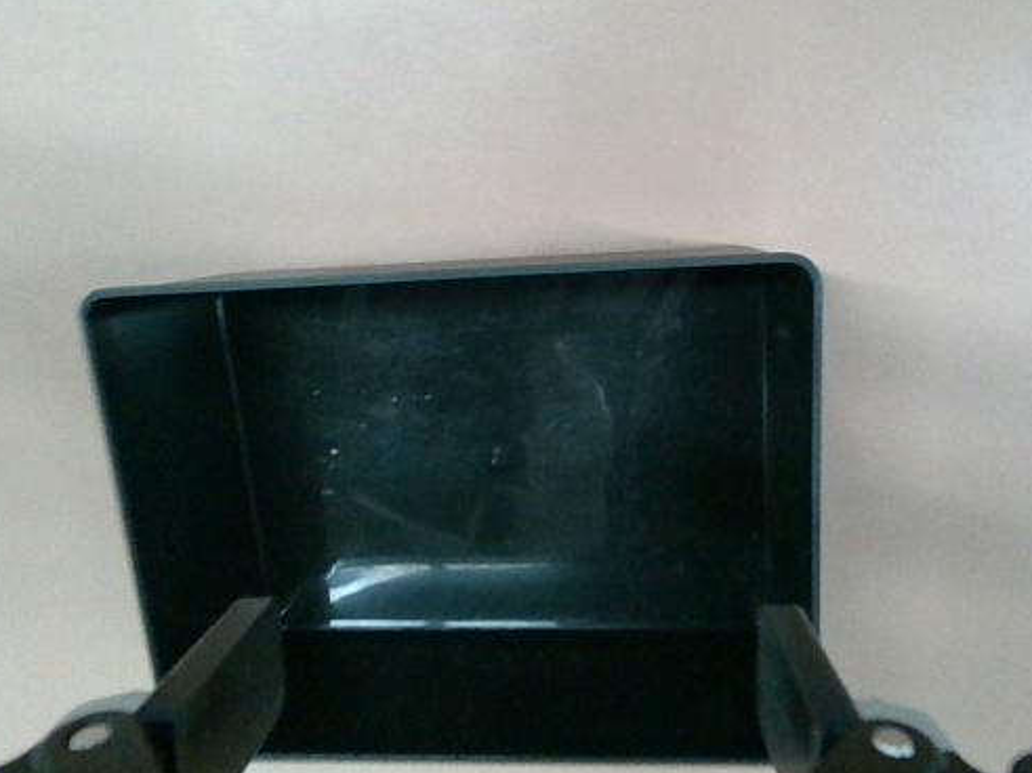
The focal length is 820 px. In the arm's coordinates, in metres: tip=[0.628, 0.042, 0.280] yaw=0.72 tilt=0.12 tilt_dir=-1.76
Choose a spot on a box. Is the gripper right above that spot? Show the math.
Box: at (518, 488)
Where the gripper would land: (605, 341)
Error right in the image: about -0.050 m
Error up in the image: about -0.085 m
Image right, in the arm's axes = (cos(yaw), sin(yaw)) = (cos(0.72), sin(0.72)) = (0.752, 0.659)
Image up, in the arm's axes = (-sin(yaw), cos(yaw)) = (-0.659, 0.752)
Move = error right * image right + error up * image up = -0.050 * (0.752, 0.659) + (-0.085) * (-0.659, 0.752) = (0.018, -0.097) m
Goal = tip + move = (0.628, 0.042) + (0.018, -0.097) = (0.646, -0.055) m
Distance to move = sqrt(0.018^2 + (-0.097)^2) = 0.099 m
Lined up (within 0.02 m)? 0.099 >= 0.02, so no
